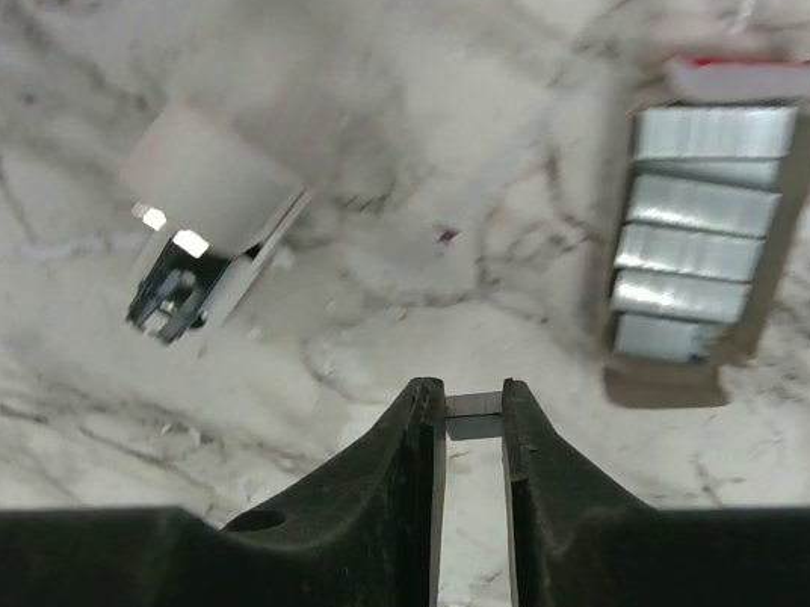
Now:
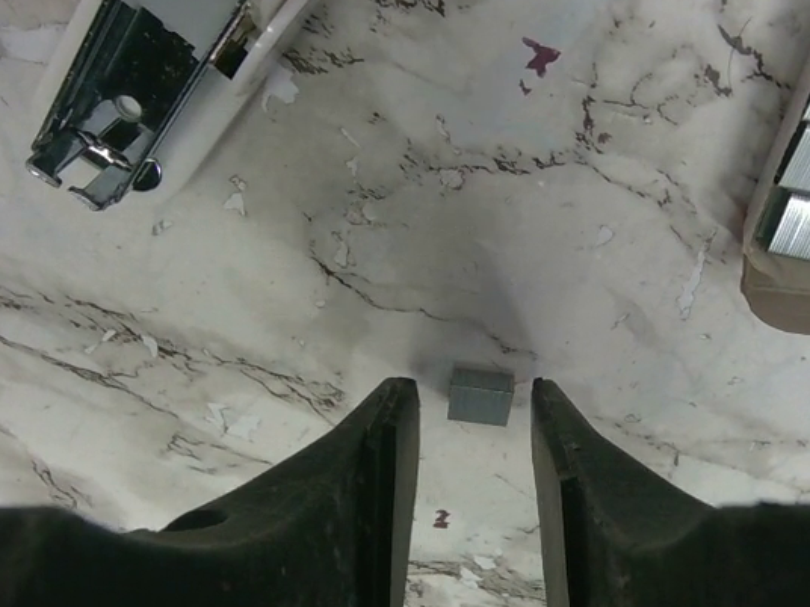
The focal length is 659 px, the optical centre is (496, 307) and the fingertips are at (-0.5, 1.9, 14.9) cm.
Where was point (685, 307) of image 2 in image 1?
[574, 393]
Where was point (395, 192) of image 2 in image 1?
[361, 322]
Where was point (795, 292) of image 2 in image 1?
[639, 379]
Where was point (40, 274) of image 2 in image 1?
[121, 386]
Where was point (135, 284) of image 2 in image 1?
[185, 391]
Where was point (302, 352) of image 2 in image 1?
[304, 437]
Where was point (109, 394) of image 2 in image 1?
[163, 474]
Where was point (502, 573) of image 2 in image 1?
out of view
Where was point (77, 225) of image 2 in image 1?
[148, 352]
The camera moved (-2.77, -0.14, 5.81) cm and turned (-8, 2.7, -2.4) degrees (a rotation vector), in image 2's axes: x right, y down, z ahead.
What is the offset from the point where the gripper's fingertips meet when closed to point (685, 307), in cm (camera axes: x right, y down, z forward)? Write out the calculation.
In image 1: (574, 393)
Lens distortion: small
Corrected for the turn = (574, 393) rotated by (8, -2.7, 2.4) degrees = (540, 303)
Shift in x = 540 - 685 = -145 px
Pixels from centre = 540 - 496 = 44 px
Depth = (focal length * move right - pixels from centre * move ahead) / shift = (659 * (-2.77) - 44 * 5.81) / (-145) = (-1825.43 - 255.64) / (-145) = -2081.07 / (-145) = 14.4 cm
Right of the camera = (x - centre x) * depth / focal length = (685 - 496) * 14.4 / 659 = 4.1 cm
Down from the camera = (y - centre y) * depth / focal length = (307 - 307) * 14.4 / 659 = 0.0 cm
From the fingertips = (right, down, depth) - fingertips = (4.1, 0.0, 14.4) - (-0.5, 1.9, 14.9) = (4.6, -1.9, -0.5) cm
Between the fingers? maybe
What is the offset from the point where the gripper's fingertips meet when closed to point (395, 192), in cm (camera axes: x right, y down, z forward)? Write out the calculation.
In image 1: (361, 322)
Lens distortion: small
Corrected for the turn = (361, 322) rotated by (8, -2.7, 2.4) degrees = (329, 223)
Shift in x = 329 - 395 = -66 px
Pixels from centre = 329 - 496 = -167 px
Depth = (focal length * move right - pixels from centre * move ahead) / shift = (659 * (-2.77) - (-167) * 5.81) / (-66) = (-1825.43 - (-970.27)) / (-66) = -855.16 / (-66) = 13.0 cm
Right of the camera = (x - centre x) * depth / focal length = (395 - 496) * 13.0 / 659 = -2.0 cm
Down from the camera = (y - centre y) * depth / focal length = (192 - 307) * 13.0 / 659 = -2.3 cm
From the fingertips = (right, down, depth) - fingertips = (-2.0, -2.3, 13.0) - (-0.5, 1.9, 14.9) = (-1.5, -4.2, -1.9) cm
Between the fingers? no
